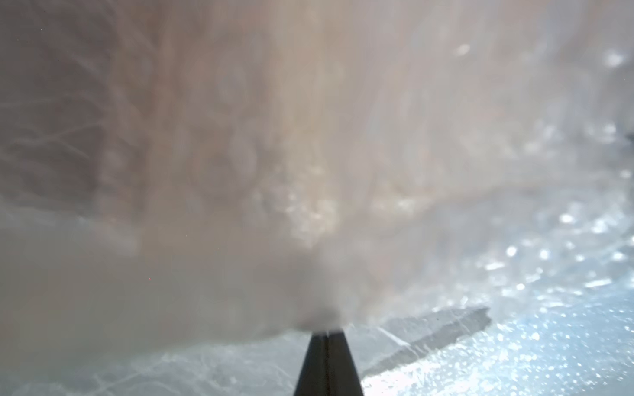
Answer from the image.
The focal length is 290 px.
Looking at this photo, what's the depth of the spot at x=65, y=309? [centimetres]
Maybe 9.7 cm.

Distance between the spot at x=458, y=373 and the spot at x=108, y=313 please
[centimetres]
Around 19.0 cm, point to point.

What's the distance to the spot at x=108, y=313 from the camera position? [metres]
Roughly 0.101 m.

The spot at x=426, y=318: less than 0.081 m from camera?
No.

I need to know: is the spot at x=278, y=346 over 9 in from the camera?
No.

